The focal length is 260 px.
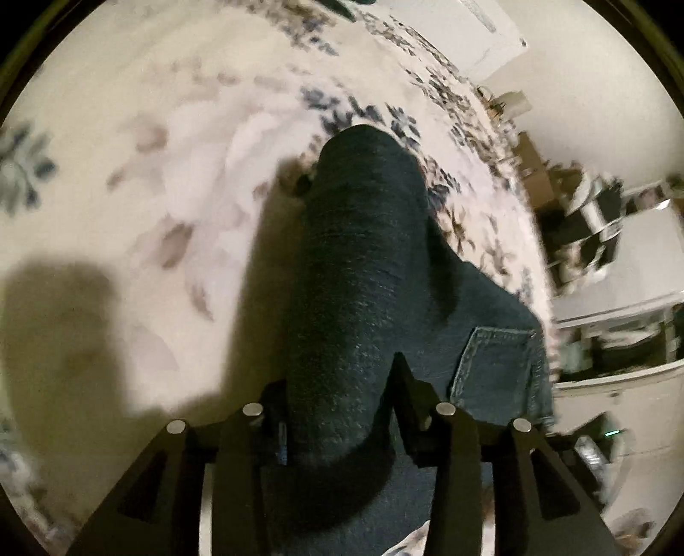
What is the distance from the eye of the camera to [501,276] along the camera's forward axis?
0.289m

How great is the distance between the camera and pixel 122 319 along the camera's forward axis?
0.067 meters

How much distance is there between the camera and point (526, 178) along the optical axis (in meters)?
1.201

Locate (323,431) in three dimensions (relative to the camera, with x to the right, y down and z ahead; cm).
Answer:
(-0.7, 4.6, 7.6)

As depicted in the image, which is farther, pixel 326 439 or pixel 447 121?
pixel 447 121

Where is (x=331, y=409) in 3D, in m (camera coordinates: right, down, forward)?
(-0.004, 0.039, 0.079)

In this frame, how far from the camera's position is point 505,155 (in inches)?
23.09

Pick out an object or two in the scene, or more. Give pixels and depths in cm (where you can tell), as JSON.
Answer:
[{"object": "floral bedspread", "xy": [149, 180], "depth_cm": 7.9}, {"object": "back pocket", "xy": [491, 367]}]

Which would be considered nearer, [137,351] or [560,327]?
[137,351]

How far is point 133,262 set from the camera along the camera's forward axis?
72mm

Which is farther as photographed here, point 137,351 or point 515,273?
point 515,273

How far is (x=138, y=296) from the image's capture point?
0.237ft

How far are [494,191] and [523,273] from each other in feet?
0.473

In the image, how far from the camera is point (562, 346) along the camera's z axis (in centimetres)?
175.8

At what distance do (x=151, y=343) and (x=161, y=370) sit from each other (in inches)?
0.41

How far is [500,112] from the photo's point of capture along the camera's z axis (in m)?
1.018

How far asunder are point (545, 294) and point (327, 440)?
575 mm
